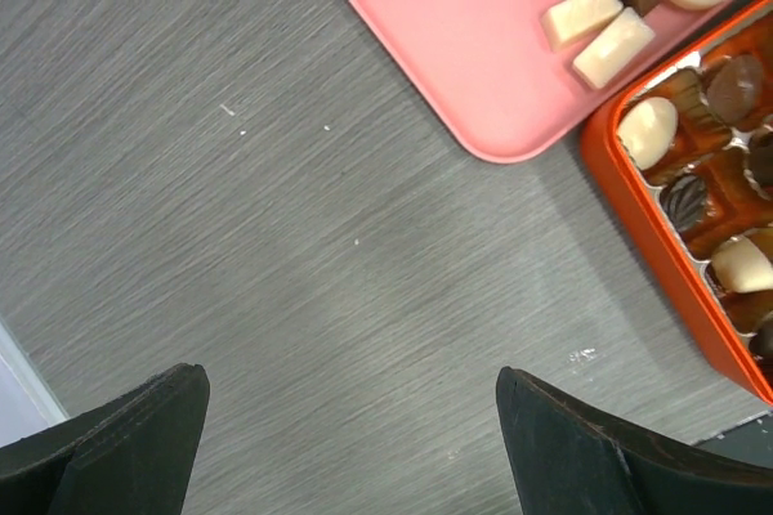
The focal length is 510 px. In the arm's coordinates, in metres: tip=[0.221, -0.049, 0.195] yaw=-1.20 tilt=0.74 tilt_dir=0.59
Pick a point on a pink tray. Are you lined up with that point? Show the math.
Pink tray: at (508, 95)
Where the gripper would land if lowered straight down: (409, 296)
Error right in the image: about 0.055 m
Error up in the image: about 0.118 m
Image right, in the arm's axes = (cos(yaw), sin(yaw)) = (cos(-1.20), sin(-1.20)) = (0.362, -0.932)
Image up, in the arm's axes = (-sin(yaw), cos(yaw)) = (0.932, 0.362)
Move = error right * image right + error up * image up = 0.055 * (0.362, -0.932) + 0.118 * (0.932, 0.362) = (0.130, -0.009) m
New position = tip + move = (0.221, -0.049) + (0.130, -0.009) = (0.351, -0.058) m
Length of the move = sqrt(0.130^2 + (-0.009)^2) = 0.130 m
Lined up (within 0.02 m)? 0.130 >= 0.02, so no
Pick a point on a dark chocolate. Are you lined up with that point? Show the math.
Dark chocolate: at (683, 200)
Where the gripper would land if lowered straight down: (409, 296)
Error right in the image: about 0.147 m
Error up in the image: about 0.058 m
Image right, in the arm's axes = (cos(yaw), sin(yaw)) = (cos(-1.20), sin(-1.20)) = (0.362, -0.932)
Image up, in the arm's axes = (-sin(yaw), cos(yaw)) = (0.932, 0.362)
Move = error right * image right + error up * image up = 0.147 * (0.362, -0.932) + 0.058 * (0.932, 0.362) = (0.107, -0.116) m
New position = tip + move = (0.221, -0.049) + (0.107, -0.116) = (0.328, -0.165) m
Length of the move = sqrt(0.107^2 + (-0.116)^2) = 0.158 m
Lined up (within 0.02 m)? 0.158 >= 0.02, so no
